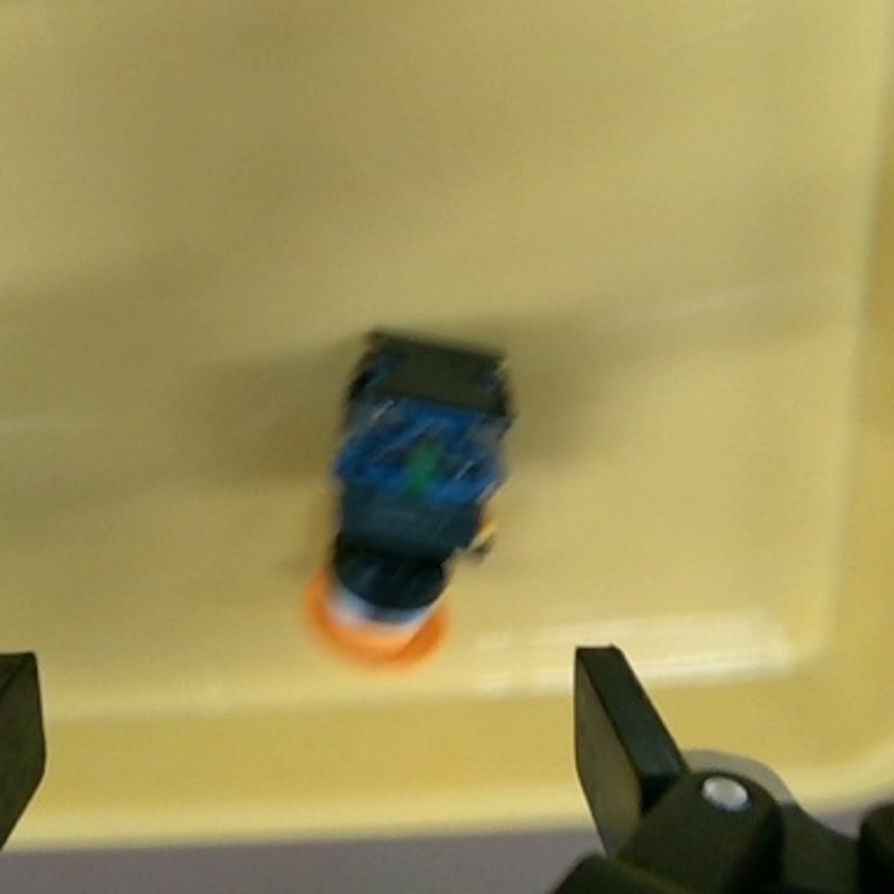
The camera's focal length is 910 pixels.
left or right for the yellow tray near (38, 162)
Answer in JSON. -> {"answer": "left"}
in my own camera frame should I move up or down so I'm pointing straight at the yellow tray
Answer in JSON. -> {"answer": "up"}
